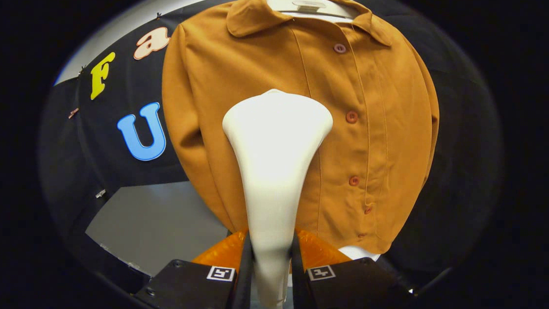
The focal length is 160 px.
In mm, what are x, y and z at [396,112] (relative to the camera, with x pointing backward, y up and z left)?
(-177, 73, -178)

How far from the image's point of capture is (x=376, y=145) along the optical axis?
0.637ft

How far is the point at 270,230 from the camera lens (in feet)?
0.34

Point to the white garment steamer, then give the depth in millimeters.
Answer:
(274, 172), 108 millimeters

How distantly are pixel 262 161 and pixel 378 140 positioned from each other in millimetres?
177

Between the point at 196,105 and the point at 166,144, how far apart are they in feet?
2.16

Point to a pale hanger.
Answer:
(298, 1)

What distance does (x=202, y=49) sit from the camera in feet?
0.47

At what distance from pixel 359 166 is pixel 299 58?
180 millimetres

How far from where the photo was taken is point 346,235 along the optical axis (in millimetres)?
233

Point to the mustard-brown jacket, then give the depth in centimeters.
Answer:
(371, 139), 19.2 centimeters

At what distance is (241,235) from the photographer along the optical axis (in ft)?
0.39

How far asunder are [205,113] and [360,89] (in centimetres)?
19.3

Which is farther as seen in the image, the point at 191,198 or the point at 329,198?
the point at 191,198

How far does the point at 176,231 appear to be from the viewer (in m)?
0.23

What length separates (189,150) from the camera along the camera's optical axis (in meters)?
0.18

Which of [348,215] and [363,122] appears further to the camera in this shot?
[348,215]

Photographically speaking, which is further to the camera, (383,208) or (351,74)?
(383,208)

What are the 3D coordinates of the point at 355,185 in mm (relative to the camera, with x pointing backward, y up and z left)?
(-212, -51, -119)

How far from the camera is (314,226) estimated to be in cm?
23.3
